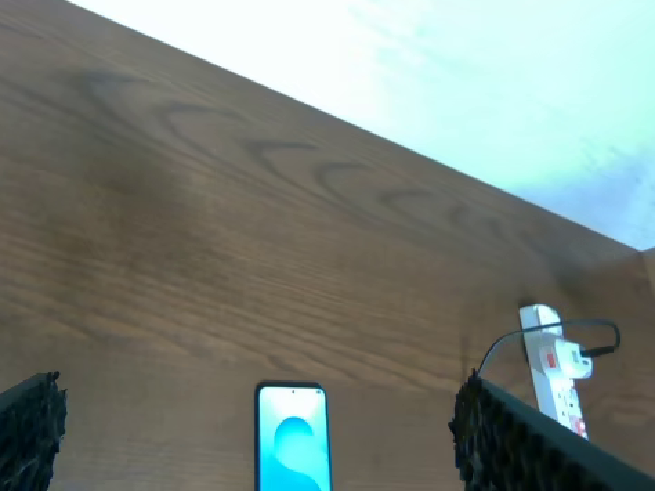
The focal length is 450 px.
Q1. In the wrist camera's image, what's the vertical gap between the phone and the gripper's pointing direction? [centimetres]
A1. Down: 26.9 centimeters.

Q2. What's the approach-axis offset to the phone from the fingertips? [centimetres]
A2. About 22.1 centimeters.

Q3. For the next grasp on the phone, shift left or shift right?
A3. Right.

